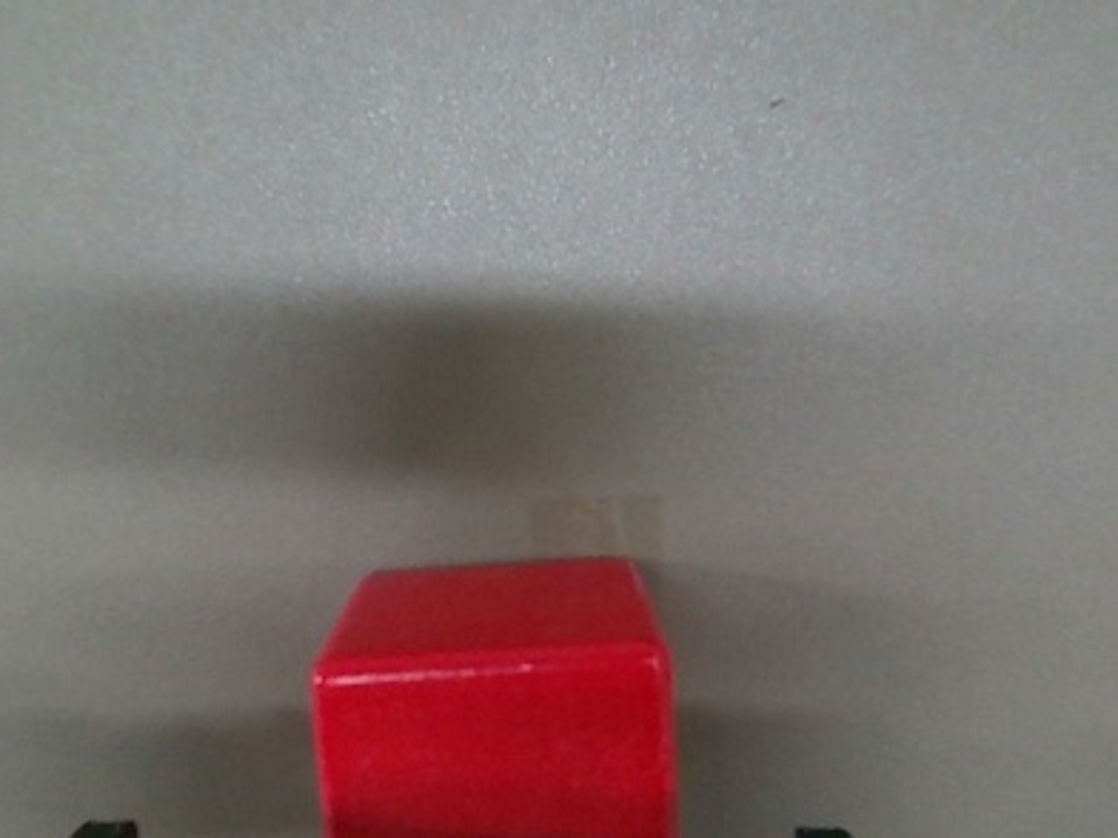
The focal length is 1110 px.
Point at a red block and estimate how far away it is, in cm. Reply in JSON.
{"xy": [494, 736], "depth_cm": 15.5}
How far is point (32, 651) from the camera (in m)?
0.203
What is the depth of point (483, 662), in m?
0.156
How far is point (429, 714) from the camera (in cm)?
15.5
